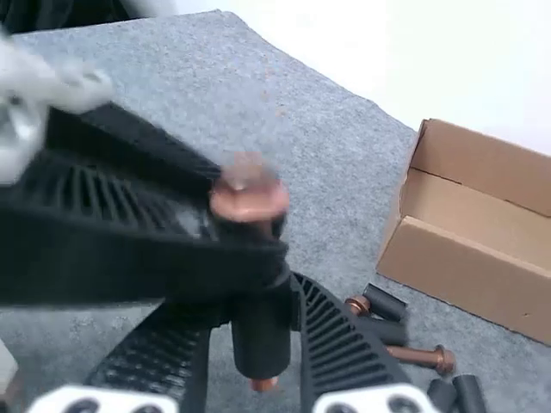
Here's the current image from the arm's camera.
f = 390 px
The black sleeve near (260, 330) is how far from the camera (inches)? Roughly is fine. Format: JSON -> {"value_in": 5}
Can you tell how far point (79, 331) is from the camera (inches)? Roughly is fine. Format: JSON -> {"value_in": 10}
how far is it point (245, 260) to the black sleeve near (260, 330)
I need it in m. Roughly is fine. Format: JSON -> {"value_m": 0.03}
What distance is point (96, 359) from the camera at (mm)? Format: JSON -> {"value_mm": 247}
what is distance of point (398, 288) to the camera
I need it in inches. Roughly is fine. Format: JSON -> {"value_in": 13}
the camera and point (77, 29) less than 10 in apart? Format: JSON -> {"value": false}
